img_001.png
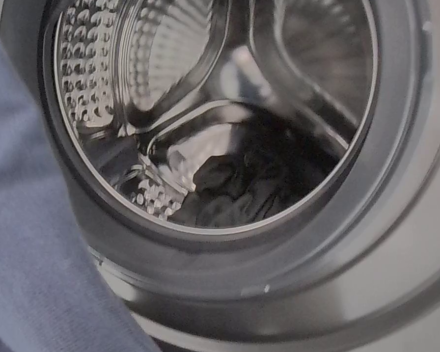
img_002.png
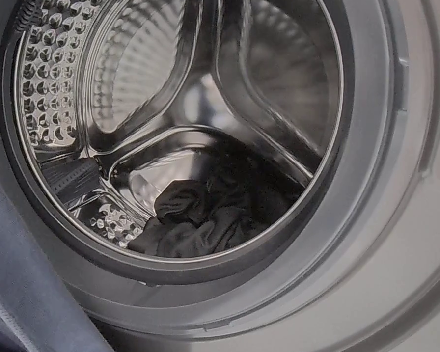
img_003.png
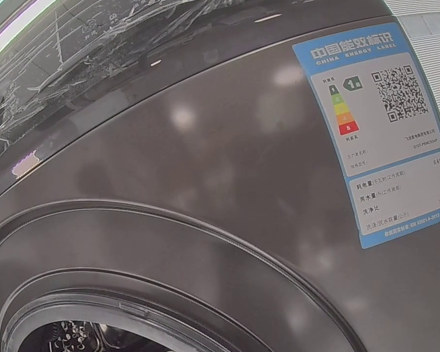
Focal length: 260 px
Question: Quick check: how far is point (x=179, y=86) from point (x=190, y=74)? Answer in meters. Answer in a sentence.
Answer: The direct distance between point (x=179, y=86) and point (x=190, y=74) works out to 0.008m.

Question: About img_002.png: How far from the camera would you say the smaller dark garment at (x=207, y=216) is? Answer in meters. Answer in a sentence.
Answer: The depth of the smaller dark garment at (x=207, y=216) is 0.366m.

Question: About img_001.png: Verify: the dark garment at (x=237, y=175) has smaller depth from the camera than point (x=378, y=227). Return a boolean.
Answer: False

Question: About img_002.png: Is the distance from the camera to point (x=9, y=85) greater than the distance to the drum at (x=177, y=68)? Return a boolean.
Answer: False

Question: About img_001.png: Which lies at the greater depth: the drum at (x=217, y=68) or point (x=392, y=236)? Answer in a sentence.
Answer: Between the drum at (x=217, y=68) and point (x=392, y=236), the greater distance from the camera belongs to the drum at (x=217, y=68).

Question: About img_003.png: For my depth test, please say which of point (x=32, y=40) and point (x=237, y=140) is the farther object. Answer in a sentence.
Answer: Of point (x=32, y=40) and point (x=237, y=140), the more distant from the viewpoint is point (x=32, y=40).

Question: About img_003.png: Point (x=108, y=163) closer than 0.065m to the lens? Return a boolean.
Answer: False

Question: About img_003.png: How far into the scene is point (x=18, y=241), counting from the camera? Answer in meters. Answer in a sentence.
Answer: The picture puts point (x=18, y=241) at a depth of 0.159m.

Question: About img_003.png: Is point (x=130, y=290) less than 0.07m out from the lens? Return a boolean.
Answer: False

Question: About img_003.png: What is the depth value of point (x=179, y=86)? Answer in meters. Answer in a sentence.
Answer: The camera sees point (x=179, y=86) at a depth of 0.136m.

